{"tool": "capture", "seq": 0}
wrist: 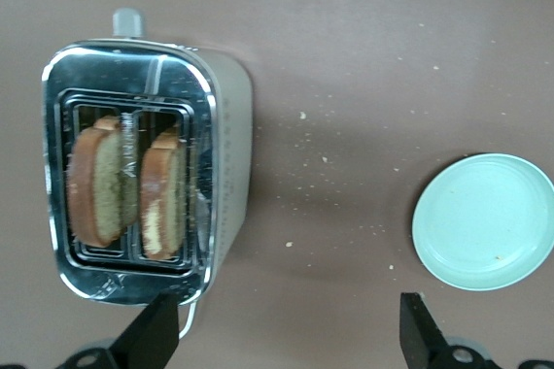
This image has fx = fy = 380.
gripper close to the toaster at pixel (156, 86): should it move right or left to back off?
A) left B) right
B
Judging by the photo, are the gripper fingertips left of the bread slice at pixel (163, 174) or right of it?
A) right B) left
A
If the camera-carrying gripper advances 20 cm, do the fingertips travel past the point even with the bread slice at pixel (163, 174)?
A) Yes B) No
A
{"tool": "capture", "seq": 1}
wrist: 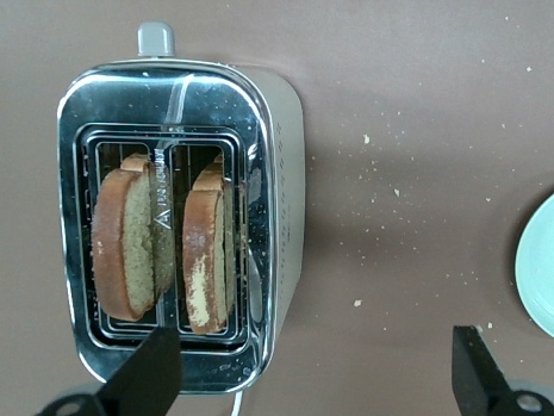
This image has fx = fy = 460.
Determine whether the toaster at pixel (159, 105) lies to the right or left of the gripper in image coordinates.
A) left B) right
A
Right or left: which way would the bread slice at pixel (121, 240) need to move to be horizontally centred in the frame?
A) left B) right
B
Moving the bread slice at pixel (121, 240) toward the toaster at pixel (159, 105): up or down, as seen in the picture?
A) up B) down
A
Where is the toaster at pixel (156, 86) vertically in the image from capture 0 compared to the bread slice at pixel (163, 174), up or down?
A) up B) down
A
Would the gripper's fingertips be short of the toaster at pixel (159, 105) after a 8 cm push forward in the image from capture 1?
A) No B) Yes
B
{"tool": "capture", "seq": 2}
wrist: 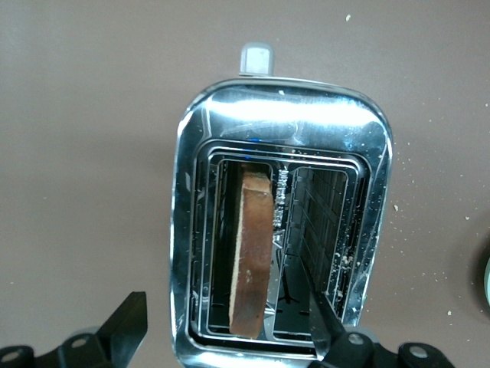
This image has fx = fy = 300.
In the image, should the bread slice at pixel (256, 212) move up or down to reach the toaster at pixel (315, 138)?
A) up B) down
A
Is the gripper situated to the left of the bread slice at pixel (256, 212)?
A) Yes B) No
A
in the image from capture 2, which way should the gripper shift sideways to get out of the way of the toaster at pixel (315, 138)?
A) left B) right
A
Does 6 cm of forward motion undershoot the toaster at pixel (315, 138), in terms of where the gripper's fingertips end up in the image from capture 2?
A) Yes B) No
B
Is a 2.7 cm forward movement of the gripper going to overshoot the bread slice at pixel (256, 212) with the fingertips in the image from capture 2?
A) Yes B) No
A
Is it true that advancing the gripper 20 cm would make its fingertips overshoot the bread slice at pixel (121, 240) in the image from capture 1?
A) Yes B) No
A
